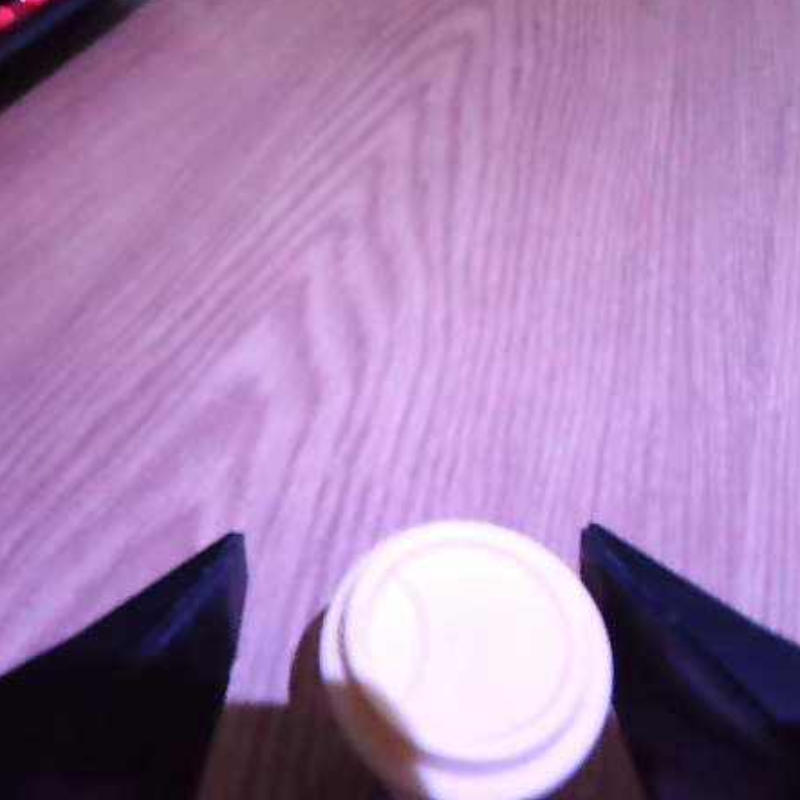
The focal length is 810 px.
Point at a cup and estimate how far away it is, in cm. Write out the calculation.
Pixel: (466, 656)
Edge pixels: (320, 660), (611, 660)
Apparent span = 611 − 320 = 291 px
Actual span ≈ 3.6 cm
Distance = focal length × actual span ÷ apparent span = 810 × 3.6 ÷ 291 = 10.0 cm
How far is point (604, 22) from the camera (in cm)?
29.5
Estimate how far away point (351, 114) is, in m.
0.26
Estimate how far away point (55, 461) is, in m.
0.17
